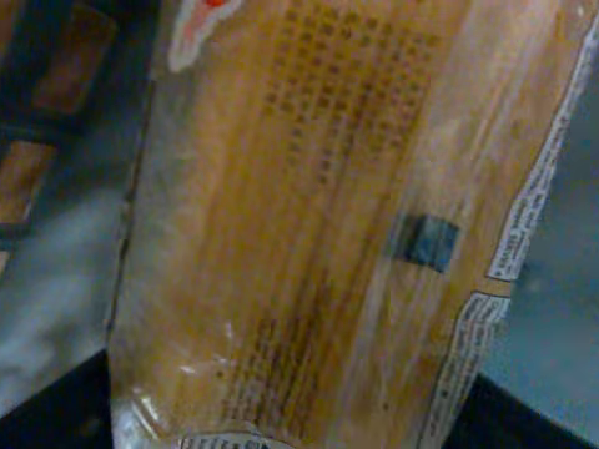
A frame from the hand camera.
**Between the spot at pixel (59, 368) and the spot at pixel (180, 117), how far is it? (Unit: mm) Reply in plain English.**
My estimate is 120 mm.

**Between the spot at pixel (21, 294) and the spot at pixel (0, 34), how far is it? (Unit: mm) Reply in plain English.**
My estimate is 82 mm.

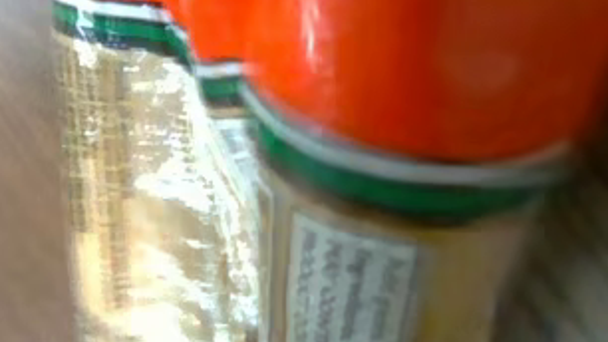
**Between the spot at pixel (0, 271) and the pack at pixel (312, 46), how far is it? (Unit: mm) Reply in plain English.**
My estimate is 131 mm.

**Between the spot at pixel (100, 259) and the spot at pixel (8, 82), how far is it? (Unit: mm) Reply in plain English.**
My estimate is 41 mm.

